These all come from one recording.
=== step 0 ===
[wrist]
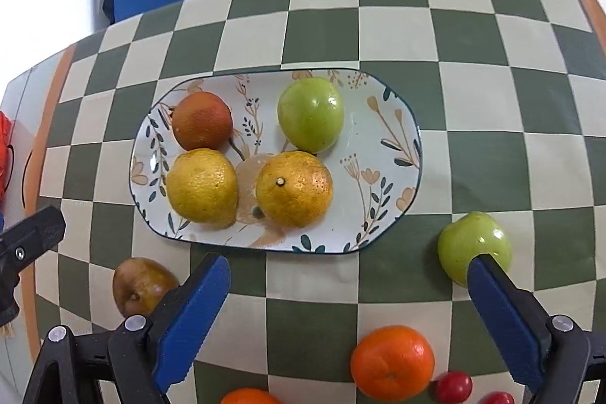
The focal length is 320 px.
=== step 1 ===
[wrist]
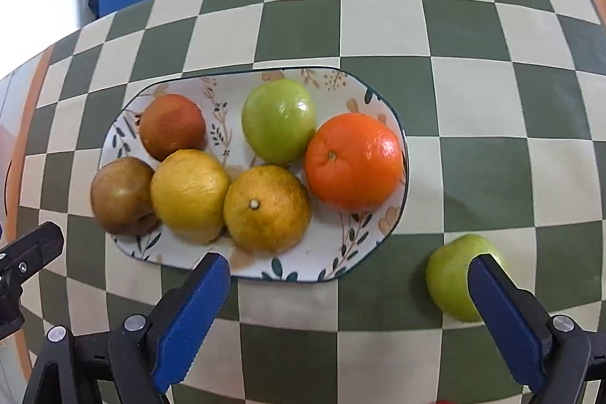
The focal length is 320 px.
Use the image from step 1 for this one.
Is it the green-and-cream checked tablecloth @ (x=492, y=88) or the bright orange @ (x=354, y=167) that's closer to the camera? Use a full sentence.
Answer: Of the two, the green-and-cream checked tablecloth @ (x=492, y=88) and the bright orange @ (x=354, y=167), the one nearest the camera is the bright orange.
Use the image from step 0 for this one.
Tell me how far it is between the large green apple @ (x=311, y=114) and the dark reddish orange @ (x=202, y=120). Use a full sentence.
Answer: The actual distance between the large green apple @ (x=311, y=114) and the dark reddish orange @ (x=202, y=120) is close to 9.1 centimetres.
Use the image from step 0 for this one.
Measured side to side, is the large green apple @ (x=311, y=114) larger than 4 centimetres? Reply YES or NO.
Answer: YES
